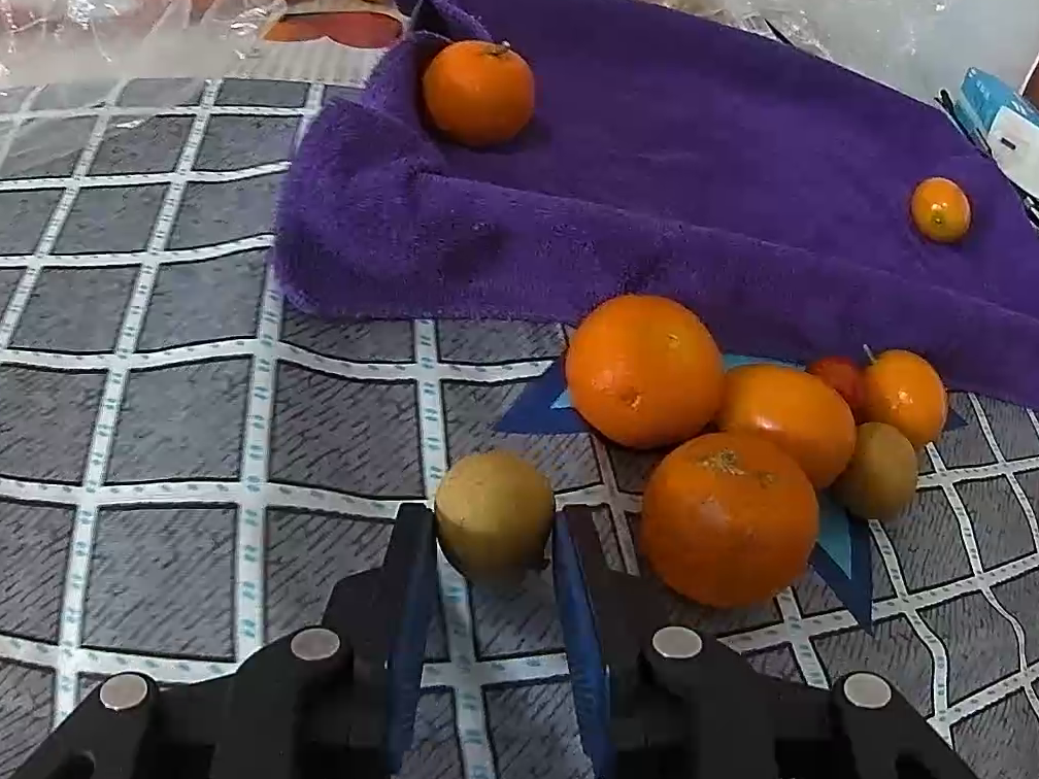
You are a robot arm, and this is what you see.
> If you subtract the horizontal image position of the yellow-brown kiwi-like fruit located at [495, 518] from that of the small orange located at [941, 209], measured from the left edge, is the result positive?
yes
> Does nudging the small orange located at [941, 209] toward the right edge of the picture mean closing in on the mandarin located at [479, 93] sideways?
no
> Would a gripper entering from the left border of the photo reach the purple towel located at [689, 183] sooner than one entering from the right border?
no
> Trimming the picture strip by strip from its top, does the mandarin located at [479, 93] survive longer than the yellow-brown kiwi-like fruit located at [495, 518]?
no
> If this photo were cropped to just its right half, would most of the grey checked cloth located at [39, 369] survive the crop?
no
